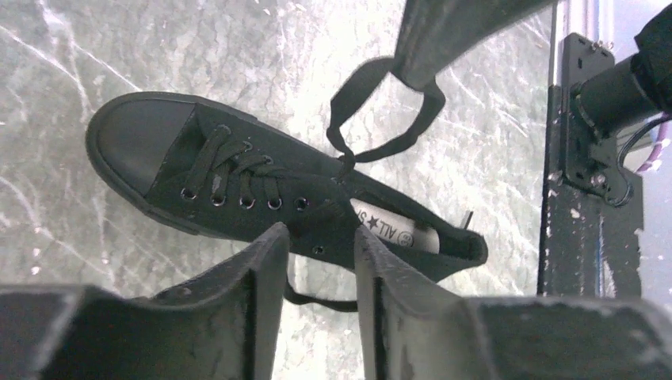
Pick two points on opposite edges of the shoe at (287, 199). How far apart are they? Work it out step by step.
Real span ≈ 23.6 cm
Endpoints: (88, 125), (468, 267)
Span in pixels = √((468 − 88)² + (267 − 125)²) = 406 px
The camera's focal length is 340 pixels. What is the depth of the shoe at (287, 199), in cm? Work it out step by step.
Depth = focal length × real span / span in pixels = 340 × 23.6 / 406 = 19.8 cm
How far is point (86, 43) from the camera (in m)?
0.244
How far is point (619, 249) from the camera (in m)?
0.336
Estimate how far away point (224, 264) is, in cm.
10.0
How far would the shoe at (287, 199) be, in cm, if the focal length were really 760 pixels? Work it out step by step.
Depth = focal length × real span / span in pixels = 760 × 23.6 / 406 = 44.2 cm
